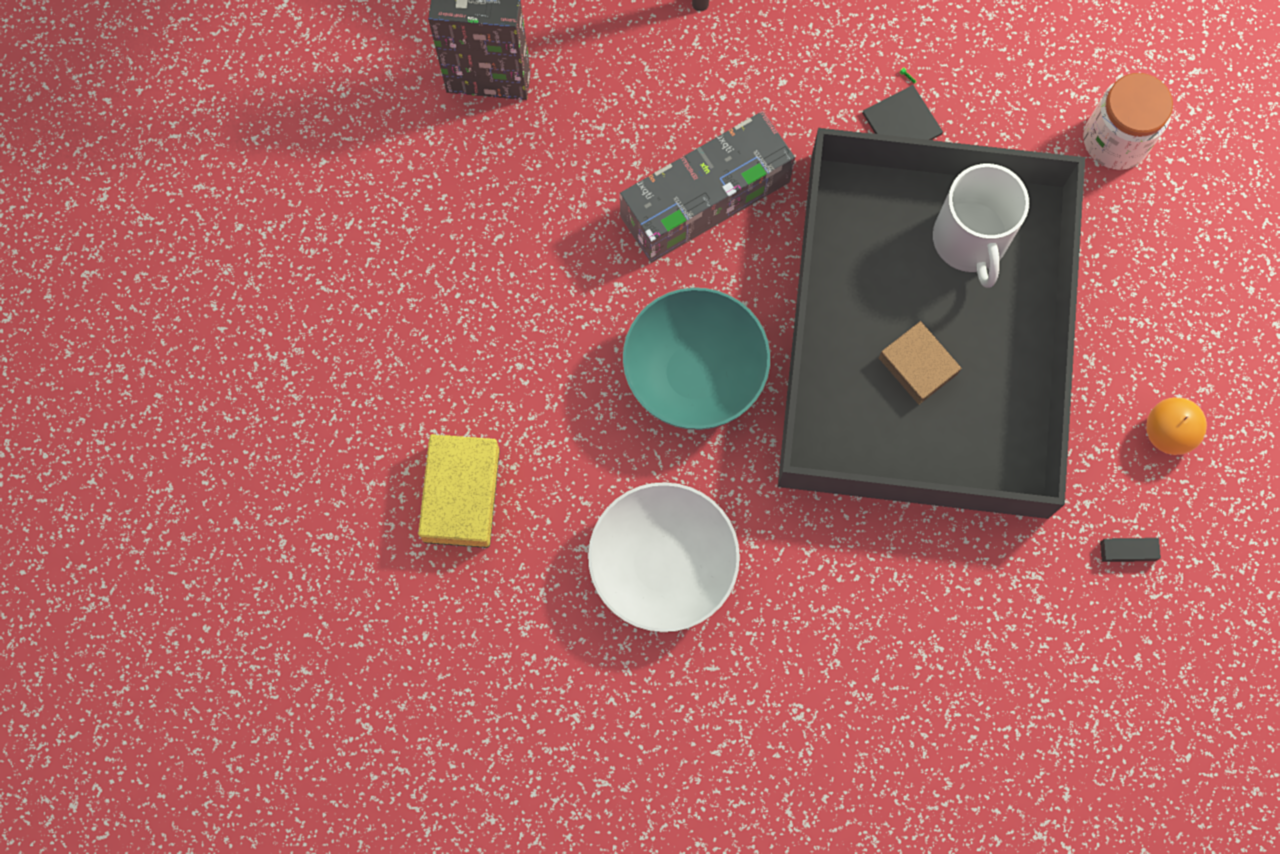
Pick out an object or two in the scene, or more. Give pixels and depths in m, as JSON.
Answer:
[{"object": "block", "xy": [1130, 549], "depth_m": 1.841}, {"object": "box", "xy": [706, 186], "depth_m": 1.889}]

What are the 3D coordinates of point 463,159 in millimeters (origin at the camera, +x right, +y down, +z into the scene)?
(-206, -312, 1976)

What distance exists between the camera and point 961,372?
190.7cm

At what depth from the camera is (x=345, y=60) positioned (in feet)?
6.589

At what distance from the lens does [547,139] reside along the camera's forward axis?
1982 millimetres

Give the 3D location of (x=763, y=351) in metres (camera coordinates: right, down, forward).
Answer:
(0.136, -0.083, 1.868)

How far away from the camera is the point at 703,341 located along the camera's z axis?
191.4 centimetres

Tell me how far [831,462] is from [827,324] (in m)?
0.161

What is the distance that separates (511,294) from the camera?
193.4cm

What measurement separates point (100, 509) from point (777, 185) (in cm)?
84.3

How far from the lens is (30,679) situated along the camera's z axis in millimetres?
1824

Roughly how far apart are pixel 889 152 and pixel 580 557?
578 mm

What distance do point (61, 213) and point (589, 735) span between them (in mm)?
855

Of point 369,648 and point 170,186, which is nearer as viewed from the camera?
point 369,648

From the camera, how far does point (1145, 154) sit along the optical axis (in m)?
1.943

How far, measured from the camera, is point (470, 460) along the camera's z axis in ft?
6.046
